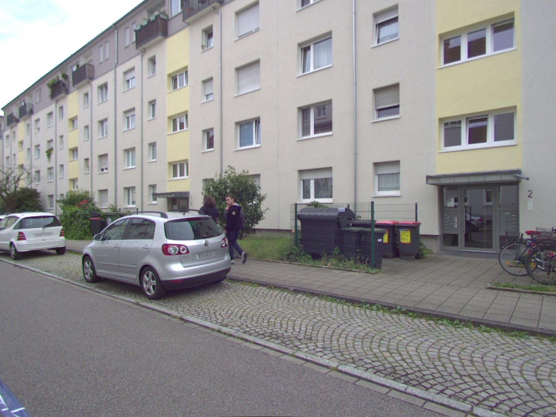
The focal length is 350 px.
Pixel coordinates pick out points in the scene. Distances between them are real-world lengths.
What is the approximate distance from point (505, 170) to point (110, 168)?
25.3 m

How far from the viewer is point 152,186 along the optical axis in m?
22.9

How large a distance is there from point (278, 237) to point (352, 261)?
18.4 ft

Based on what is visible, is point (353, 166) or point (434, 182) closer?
point (434, 182)

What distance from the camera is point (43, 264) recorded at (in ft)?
34.7

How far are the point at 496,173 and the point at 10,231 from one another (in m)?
15.6

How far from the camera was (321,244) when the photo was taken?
8.90 metres

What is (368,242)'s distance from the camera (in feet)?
27.1

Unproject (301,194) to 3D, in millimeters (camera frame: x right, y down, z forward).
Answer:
(1032, -585, 15398)

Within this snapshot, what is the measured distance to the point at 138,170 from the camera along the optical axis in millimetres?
23697

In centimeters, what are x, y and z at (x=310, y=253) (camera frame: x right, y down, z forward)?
(88, 118, 942)

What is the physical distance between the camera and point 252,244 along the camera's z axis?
10.9 metres

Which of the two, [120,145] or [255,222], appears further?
[120,145]

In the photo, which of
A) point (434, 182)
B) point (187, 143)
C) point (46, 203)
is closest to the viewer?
point (434, 182)

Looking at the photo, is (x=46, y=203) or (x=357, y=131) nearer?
(x=357, y=131)

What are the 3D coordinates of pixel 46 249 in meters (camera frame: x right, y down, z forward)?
(-8.39, 1.45, 12.24)

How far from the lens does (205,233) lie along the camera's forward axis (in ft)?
21.3

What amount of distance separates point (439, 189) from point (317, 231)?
5240mm

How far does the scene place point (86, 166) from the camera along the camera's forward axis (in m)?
29.5

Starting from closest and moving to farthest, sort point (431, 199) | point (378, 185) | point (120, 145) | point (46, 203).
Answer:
point (431, 199), point (378, 185), point (120, 145), point (46, 203)

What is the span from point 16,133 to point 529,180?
51.4 meters

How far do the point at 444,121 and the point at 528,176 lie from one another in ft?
11.3

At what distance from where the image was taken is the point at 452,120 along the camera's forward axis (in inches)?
466
